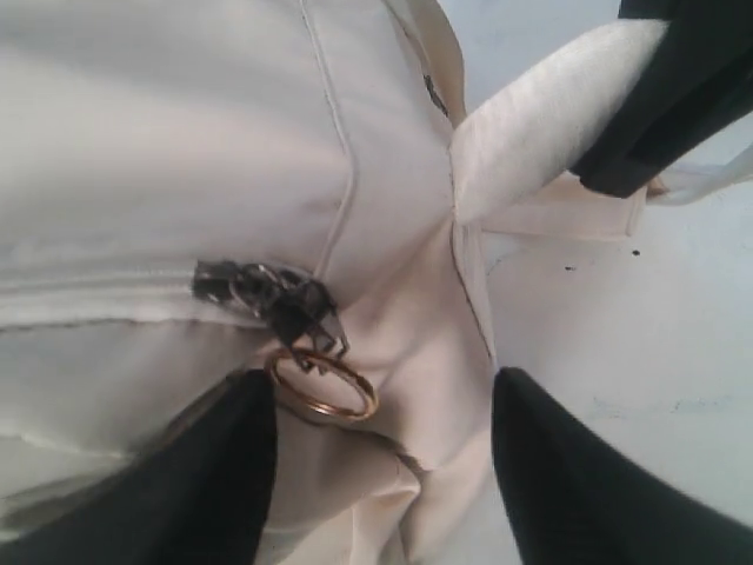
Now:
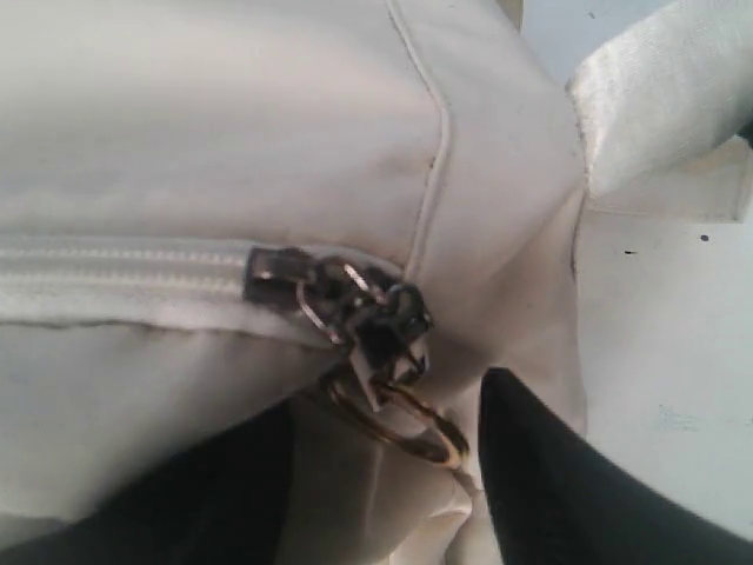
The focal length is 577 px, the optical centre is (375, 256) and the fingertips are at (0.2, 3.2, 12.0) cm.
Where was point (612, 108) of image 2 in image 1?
[473, 163]
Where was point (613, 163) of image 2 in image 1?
[471, 201]
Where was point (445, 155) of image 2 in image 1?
[348, 199]
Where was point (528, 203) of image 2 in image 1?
[408, 229]
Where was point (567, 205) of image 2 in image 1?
[441, 231]
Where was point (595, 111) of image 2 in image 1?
[463, 165]
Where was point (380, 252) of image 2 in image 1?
[295, 263]
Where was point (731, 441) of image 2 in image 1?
[657, 427]
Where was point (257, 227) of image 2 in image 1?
[205, 252]
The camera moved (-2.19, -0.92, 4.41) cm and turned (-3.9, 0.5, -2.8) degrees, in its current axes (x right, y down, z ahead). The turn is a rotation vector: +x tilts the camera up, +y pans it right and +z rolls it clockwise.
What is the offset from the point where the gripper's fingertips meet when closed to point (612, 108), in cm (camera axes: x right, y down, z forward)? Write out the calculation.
Same point in image 1: (473, 163)
Lens distortion: small
With the camera's turn undone = (473, 163) rotated by (3.9, -0.5, 2.8) degrees = (475, 127)
Disparity in x = 475 - 612 = -137 px
Pixels from centre = 475 - 375 = 100 px
Depth = (focal length × move right - pixels from centre × move ahead) / disparity = (577 × (-2.19) - 100 × 4.41) / (-137) = (-1263.63 - 441) / (-137) = -1704.63 / (-137) = 12.4 cm
Right of the camera = (x - centre x) × depth / focal length = (612 - 375) × 12.4 / 577 = 5.1 cm
Down from the camera = (y - centre y) × depth / focal length = (108 - 256) × 12.4 / 577 = -3.2 cm
From the fingertips = (right, down, depth) - fingertips = (5.1, -3.2, 12.4) - (0.2, 3.2, 12.0) = (4.9, -6.4, 0.4) cm
Between the fingers? no
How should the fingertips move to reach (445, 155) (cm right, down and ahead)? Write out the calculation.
Same point in image 1: (348, 199)
Lens distortion: small
With the camera's turn undone = (348, 199) rotated by (3.9, -0.5, 2.8) degrees = (346, 158)
Disparity in x = 346 - 445 = -99 px
Pixels from centre = 346 - 375 = -29 px
Depth = (focal length × move right - pixels from centre × move ahead) / disparity = (577 × (-2.19) - (-29) × 4.41) / (-99) = (-1263.63 - (-127.89)) / (-99) = -1135.74 / (-99) = 11.5 cm
Right of the camera = (x - centre x) × depth / focal length = (445 - 375) × 11.5 / 577 = 1.4 cm
Down from the camera = (y - centre y) × depth / focal length = (155 - 256) × 11.5 / 577 = -2.0 cm
From the fingertips = (right, down, depth) - fingertips = (1.4, -2.0, 11.5) - (0.2, 3.2, 12.0) = (1.2, -5.2, -0.5) cm
Between the fingers? no
